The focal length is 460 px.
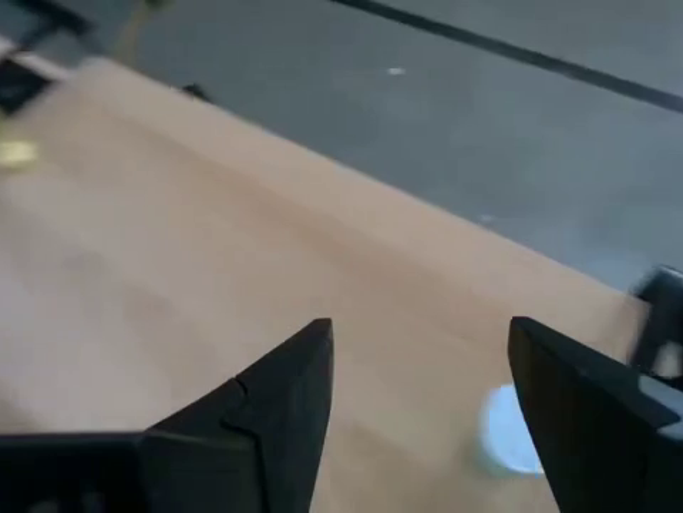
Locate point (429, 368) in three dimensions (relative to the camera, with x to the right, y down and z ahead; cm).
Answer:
(4.1, 5.2, 21.2)

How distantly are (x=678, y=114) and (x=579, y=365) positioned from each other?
1790mm

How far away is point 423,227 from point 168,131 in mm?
178

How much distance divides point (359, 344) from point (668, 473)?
0.173 m

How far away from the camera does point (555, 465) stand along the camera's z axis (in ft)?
0.260

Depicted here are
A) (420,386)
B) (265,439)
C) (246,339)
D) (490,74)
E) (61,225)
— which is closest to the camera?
(265,439)

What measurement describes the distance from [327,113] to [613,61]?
1.048 m

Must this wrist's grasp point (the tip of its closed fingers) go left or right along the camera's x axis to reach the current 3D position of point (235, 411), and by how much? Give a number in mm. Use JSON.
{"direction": "left", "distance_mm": 35}

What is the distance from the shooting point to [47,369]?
242 mm

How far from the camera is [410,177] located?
1463 mm

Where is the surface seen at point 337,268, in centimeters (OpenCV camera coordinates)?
(-0.1, 0.6, 24.3)

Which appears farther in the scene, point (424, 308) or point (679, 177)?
point (679, 177)

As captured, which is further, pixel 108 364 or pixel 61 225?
pixel 61 225

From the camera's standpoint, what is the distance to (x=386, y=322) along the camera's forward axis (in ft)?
0.739

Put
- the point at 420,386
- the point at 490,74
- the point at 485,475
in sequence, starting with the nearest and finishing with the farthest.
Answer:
the point at 485,475 < the point at 420,386 < the point at 490,74

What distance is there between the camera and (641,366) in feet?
0.551

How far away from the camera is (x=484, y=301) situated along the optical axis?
0.223 meters

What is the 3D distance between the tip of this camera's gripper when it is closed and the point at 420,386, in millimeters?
110

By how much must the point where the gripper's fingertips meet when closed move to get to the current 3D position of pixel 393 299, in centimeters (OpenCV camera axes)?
(0.5, 0.3, 12.3)

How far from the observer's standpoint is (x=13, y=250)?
0.281 metres

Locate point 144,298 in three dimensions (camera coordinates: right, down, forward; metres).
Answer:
(-0.102, 0.022, 0.252)

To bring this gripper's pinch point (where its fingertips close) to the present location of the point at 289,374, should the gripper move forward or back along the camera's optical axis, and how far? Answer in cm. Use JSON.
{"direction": "back", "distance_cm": 3.2}

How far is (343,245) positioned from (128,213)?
13.0 cm

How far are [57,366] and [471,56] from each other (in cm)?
176.8

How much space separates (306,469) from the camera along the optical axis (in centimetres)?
8.1

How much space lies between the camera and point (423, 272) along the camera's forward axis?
0.771 feet

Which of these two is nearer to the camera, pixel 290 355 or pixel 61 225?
pixel 290 355
